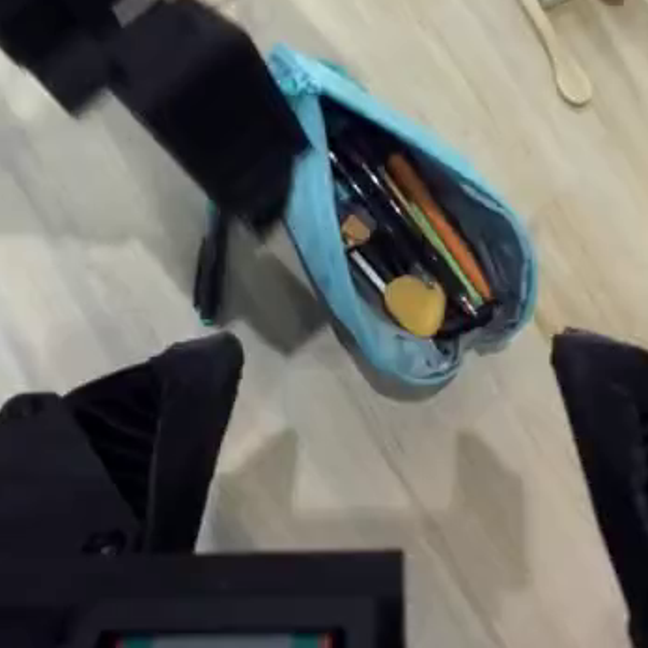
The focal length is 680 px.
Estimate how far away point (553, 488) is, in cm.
44.8
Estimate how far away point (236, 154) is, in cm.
21.9
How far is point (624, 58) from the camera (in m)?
0.527
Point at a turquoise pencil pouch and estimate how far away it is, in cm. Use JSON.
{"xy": [415, 359], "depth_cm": 39.1}
